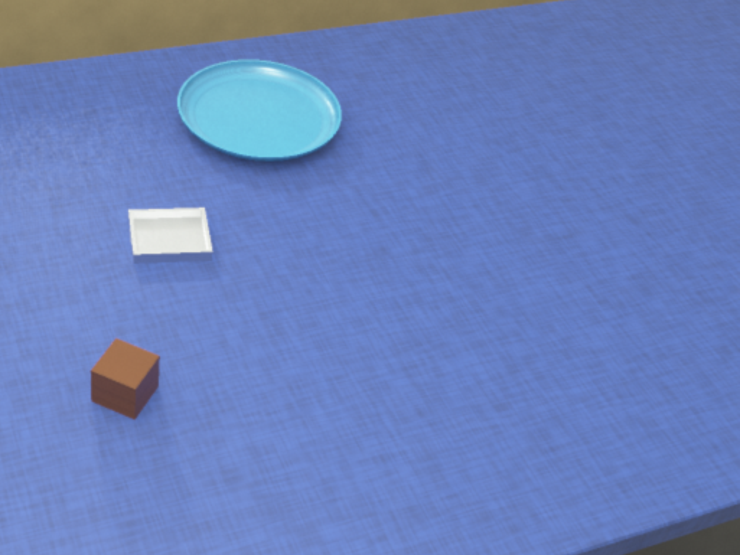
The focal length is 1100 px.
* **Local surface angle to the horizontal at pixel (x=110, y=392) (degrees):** 90 deg
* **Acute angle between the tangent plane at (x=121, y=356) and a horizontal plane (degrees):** 0 deg
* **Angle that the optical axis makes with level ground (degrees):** 43 deg
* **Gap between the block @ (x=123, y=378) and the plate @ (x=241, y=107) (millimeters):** 287 mm
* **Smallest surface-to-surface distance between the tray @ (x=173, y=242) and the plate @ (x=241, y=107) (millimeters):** 83 mm
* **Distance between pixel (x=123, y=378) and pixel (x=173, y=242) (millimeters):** 199 mm
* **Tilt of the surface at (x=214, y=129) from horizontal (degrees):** 0 deg
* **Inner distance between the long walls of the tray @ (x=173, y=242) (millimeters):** 53 mm
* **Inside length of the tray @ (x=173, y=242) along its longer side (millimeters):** 63 mm
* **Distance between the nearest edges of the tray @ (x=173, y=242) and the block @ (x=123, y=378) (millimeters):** 125 mm
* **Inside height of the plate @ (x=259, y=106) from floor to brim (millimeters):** 13 mm
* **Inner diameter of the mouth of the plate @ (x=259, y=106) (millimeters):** 164 mm
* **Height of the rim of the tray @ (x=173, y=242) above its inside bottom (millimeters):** 8 mm
